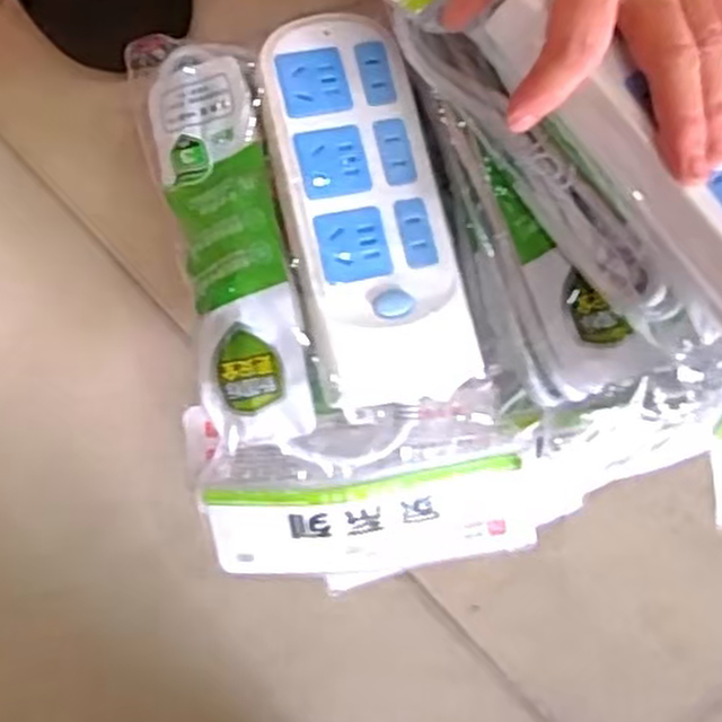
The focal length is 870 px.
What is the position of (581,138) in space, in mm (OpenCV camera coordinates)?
(90, -94, 359)

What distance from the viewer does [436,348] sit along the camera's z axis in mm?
420

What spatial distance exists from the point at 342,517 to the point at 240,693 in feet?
0.471

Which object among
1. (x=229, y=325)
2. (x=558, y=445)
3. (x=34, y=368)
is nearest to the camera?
(x=229, y=325)

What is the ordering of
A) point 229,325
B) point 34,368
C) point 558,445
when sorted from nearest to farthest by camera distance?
1. point 229,325
2. point 558,445
3. point 34,368

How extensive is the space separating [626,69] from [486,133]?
7.6 cm

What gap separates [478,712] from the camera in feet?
1.731

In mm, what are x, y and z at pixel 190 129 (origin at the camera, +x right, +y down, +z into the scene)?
(-87, -117, 414)

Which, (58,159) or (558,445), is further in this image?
(58,159)

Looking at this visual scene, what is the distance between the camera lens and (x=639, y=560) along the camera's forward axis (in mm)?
539

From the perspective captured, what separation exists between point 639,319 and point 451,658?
0.237 metres

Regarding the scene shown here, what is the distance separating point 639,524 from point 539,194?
0.763 feet

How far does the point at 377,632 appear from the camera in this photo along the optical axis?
1.718 feet

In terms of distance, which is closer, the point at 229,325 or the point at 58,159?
the point at 229,325

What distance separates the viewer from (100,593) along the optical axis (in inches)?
19.62

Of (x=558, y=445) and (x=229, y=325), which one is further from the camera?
(x=558, y=445)

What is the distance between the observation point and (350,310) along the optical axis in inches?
16.08

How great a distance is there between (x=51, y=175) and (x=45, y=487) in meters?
0.187

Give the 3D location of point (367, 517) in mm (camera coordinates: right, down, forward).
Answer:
(0, 71, 436)

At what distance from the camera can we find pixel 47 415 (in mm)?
507

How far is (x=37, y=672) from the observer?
49.0cm

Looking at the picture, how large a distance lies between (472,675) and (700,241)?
293 mm

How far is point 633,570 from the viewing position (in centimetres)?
53.8
